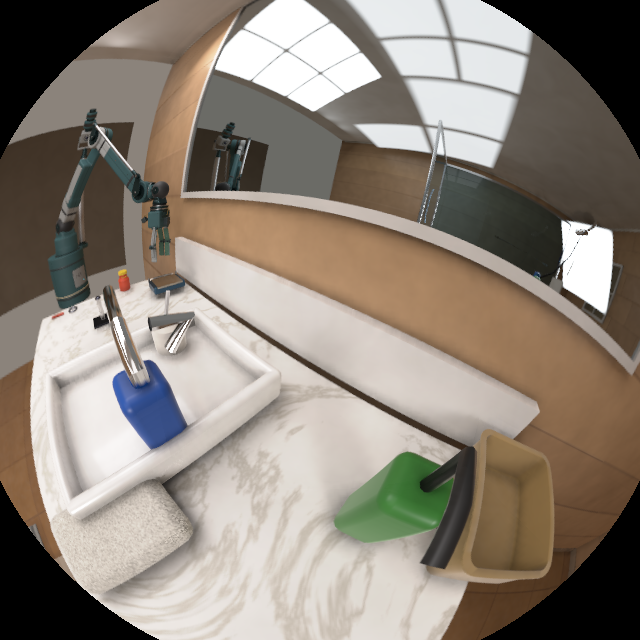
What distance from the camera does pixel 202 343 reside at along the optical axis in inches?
21.58

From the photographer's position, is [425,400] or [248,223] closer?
[425,400]

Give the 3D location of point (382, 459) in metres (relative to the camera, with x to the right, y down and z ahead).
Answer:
(0.138, 0.309, 0.395)

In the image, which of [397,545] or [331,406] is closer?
[397,545]

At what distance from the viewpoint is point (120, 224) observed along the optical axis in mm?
2380

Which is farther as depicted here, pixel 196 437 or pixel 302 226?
pixel 302 226

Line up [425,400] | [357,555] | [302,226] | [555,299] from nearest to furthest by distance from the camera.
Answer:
[357,555], [555,299], [425,400], [302,226]

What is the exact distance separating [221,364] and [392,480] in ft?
1.523

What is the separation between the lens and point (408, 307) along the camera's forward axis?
468 millimetres

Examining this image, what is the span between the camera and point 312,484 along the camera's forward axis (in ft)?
1.076

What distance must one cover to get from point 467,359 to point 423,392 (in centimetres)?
13.5

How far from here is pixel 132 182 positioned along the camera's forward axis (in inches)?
21.72

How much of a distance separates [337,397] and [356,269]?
33.0 centimetres

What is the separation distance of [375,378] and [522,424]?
0.435 metres

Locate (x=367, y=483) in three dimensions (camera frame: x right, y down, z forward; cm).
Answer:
(7.0, 23.9, 24.8)

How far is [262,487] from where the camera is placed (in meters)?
0.303

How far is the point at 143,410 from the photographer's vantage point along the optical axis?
0.663 ft

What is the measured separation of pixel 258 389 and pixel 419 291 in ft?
1.319

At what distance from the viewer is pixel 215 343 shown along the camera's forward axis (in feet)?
1.839

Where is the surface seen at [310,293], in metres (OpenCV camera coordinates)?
(-0.026, -0.072, 0.582)

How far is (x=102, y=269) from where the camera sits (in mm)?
2393

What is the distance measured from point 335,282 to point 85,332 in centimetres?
92.5

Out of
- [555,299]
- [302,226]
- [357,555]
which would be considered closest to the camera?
[357,555]
